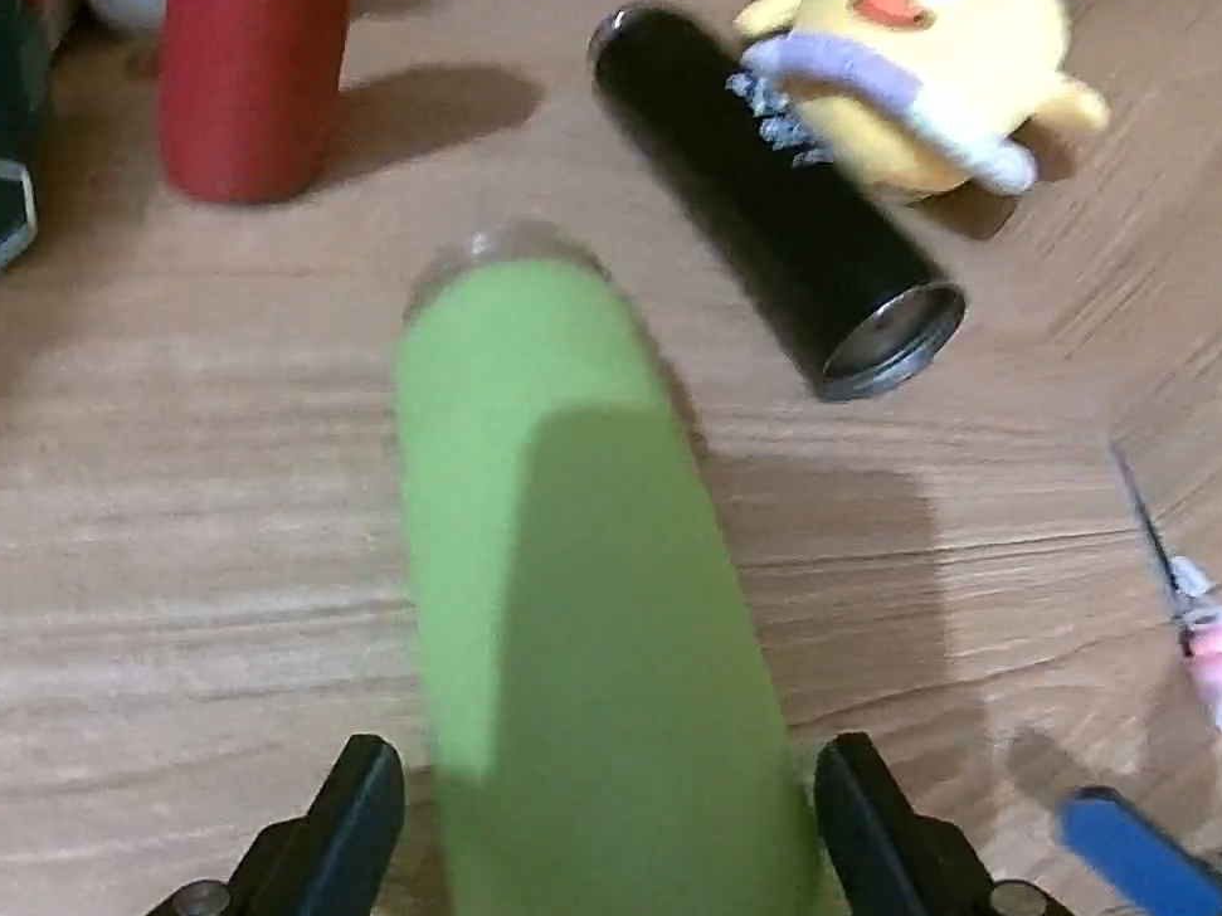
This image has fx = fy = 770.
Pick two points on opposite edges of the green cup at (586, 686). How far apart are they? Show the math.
Physical size ~ 5.7 cm
Edges: (425, 725), (758, 645)
Size in pixels = sqrt((758 - 425)**2 + (725 - 645)**2) = 342 px
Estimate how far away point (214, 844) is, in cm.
13.1
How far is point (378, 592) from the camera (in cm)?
17.3
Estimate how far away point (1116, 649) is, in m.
0.27
